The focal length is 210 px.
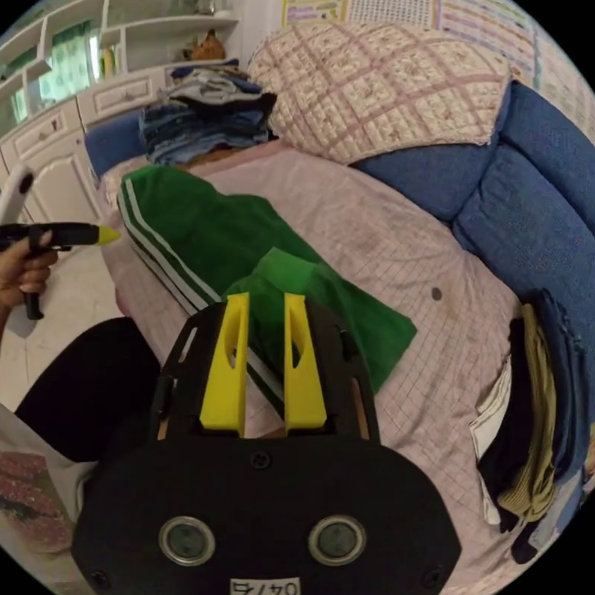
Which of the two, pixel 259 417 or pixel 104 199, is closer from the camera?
pixel 259 417

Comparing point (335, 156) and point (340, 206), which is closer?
point (340, 206)

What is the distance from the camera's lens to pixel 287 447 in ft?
0.157

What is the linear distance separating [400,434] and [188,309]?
1.361 ft

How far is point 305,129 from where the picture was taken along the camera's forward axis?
74.2cm

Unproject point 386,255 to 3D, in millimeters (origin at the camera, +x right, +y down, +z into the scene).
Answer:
(224, -105, 496)

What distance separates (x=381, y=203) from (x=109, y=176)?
1269 mm

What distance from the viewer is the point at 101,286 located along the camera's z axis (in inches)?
46.07

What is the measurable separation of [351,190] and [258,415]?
70.2 centimetres

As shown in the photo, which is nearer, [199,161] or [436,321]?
[436,321]

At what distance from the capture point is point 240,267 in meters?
0.386

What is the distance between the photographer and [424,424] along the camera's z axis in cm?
28.4

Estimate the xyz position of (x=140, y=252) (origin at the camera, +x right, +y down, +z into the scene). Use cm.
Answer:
(-36.6, -10.9, 40.0)

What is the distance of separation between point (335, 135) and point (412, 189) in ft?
1.179

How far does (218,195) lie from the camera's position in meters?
0.504

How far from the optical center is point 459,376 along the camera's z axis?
0.341 meters

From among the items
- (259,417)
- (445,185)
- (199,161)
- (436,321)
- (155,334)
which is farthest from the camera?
(199,161)

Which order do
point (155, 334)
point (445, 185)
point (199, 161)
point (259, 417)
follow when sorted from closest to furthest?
point (259, 417), point (155, 334), point (445, 185), point (199, 161)

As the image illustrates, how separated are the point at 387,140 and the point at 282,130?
50.6 cm

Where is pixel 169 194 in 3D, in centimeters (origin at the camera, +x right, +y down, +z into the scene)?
(-34.3, -28.5, 46.4)

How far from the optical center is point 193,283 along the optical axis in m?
0.349

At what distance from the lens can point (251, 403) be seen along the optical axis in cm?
27.3

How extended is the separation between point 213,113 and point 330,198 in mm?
624
